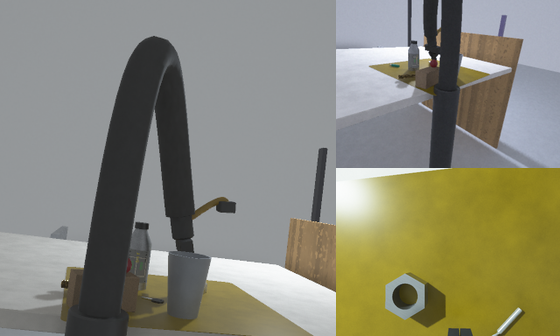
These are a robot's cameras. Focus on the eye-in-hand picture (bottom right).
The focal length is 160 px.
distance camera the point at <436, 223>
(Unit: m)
0.184 metres.
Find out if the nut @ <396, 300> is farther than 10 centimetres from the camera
Yes.
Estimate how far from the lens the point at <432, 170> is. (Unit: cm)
18.9 centimetres.
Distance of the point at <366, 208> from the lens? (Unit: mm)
187 millimetres.
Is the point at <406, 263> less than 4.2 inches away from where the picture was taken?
No.
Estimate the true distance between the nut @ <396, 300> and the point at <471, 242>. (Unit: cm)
9.9 centimetres.
